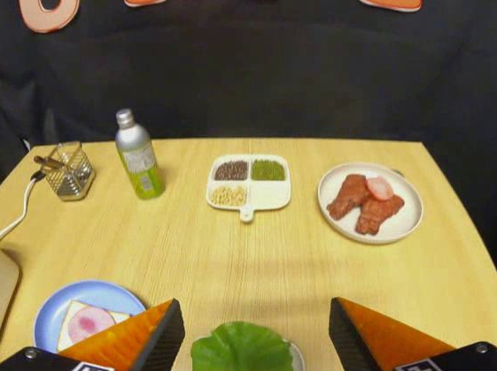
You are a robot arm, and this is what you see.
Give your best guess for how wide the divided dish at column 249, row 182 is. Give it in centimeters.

16.4 centimeters

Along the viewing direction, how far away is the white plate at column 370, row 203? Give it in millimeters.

483 millimeters

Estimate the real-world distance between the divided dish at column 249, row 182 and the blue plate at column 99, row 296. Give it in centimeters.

36.1 centimeters

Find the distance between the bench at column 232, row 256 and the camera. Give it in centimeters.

43.9 centimeters

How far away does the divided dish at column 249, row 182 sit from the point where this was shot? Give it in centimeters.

56.6 centimeters

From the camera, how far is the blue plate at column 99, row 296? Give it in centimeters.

35.6 centimeters

